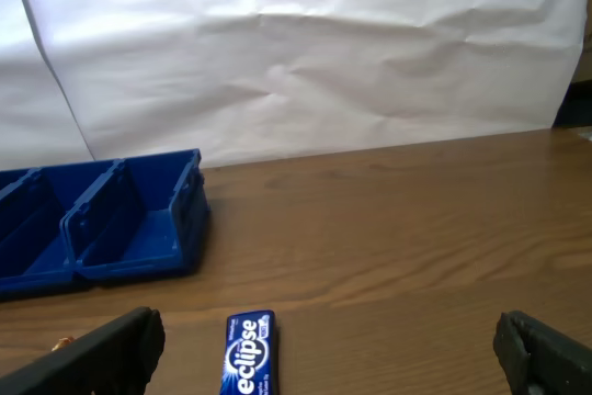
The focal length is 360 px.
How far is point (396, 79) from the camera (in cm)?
57.3
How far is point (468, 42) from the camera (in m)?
0.56
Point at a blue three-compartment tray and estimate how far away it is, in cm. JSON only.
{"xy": [97, 221], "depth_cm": 36.6}
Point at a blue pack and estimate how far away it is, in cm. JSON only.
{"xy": [250, 376], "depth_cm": 24.7}
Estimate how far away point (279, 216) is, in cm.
46.3
